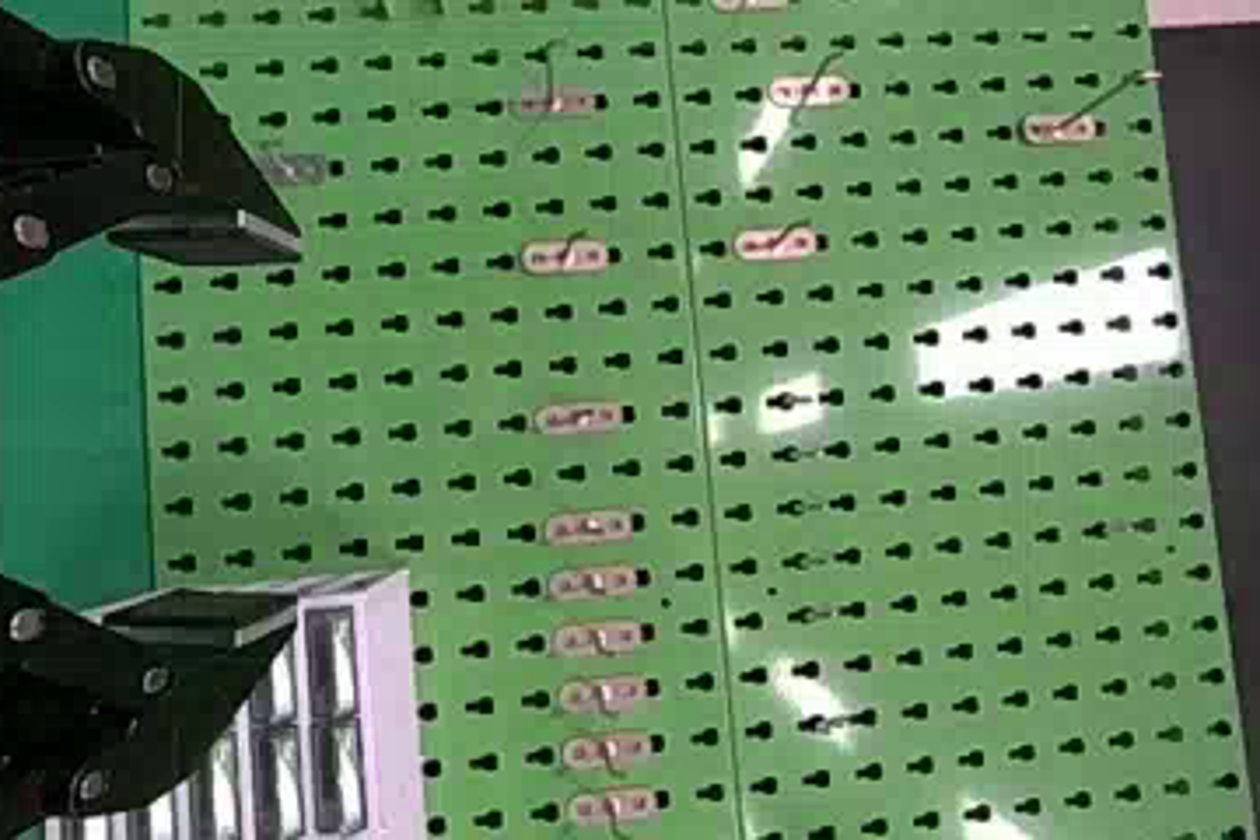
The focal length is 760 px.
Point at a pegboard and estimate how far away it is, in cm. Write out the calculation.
Pixel: (901, 467)
Endpoints: (152, 420), (1198, 420)
Size in pixels = 1198 - 152 = 1046 px
Real size ~ 98.3 cm
Distance from the camera = focal length * real size / size in pixels = 760 * 98.3 / 1046 = 71.4 cm
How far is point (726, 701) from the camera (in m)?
0.683
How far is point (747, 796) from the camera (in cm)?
67.8
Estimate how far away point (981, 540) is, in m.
0.710
